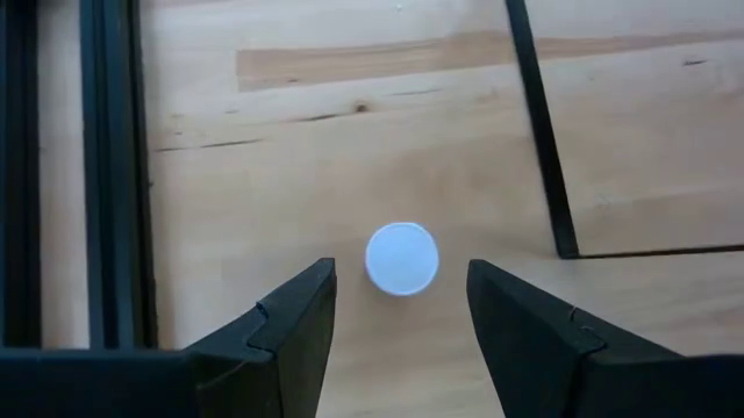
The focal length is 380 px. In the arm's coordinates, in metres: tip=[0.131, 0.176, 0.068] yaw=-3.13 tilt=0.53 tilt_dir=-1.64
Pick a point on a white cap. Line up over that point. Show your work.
White cap: pixel (401, 257)
Spot straight below the gripper: (400, 278)
Gap right in the picture ≈ 0.000 m
Gap up in the picture ≈ 0.007 m
Picture right, in the arm's axes = (cos(yaw), sin(yaw)) = (cos(-3.13), sin(-3.13)) = (-1.000, -0.012)
Picture up, in the arm's axes = (-sin(yaw), cos(yaw)) = (0.012, -1.000)
Move = gap right × picture right + gap up × picture up = 0.000 × (-1.000, -0.012) + 0.007 × (0.012, -1.000) = (0.000, -0.007) m
New position = tip + move = (0.131, 0.176) + (0.000, -0.007) = (0.131, 0.169) m
Length of the move = √(0.000² + (-0.007)²) = 0.007 m
Already lined up (within 0.02 m)? 0.007 < 0.02, so yes
